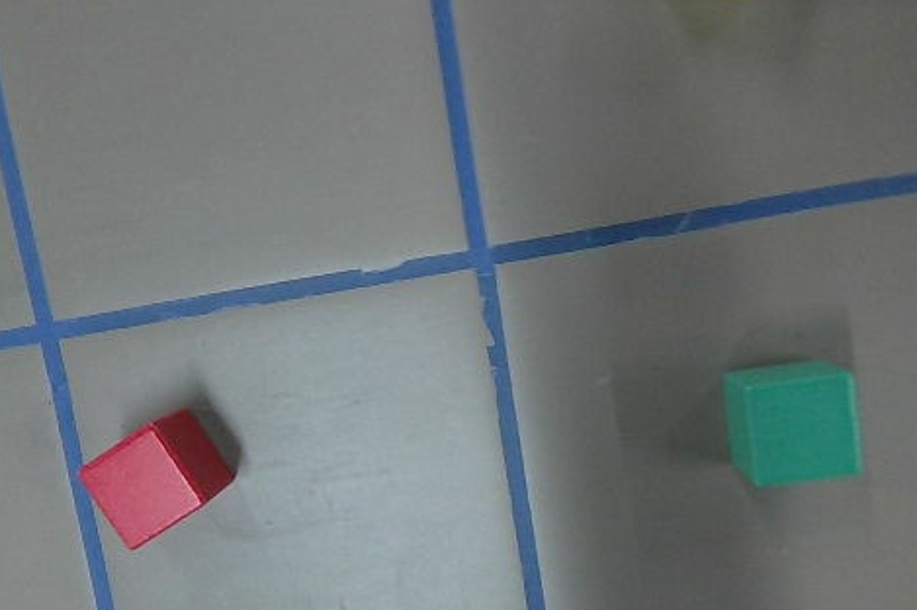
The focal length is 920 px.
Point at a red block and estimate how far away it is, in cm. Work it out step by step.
Location: (163, 472)
Endpoints: (104, 512), (210, 441)
Apparent size = √((210 − 104)² + (512 − 441)²) = 128 px
Real size ≈ 6.2 cm
Distance = focal length × real size / apparent size = 920 × 6.2 / 128 = 44.6 cm
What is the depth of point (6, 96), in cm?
46.9
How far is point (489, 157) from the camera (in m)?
0.458
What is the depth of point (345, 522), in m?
0.497
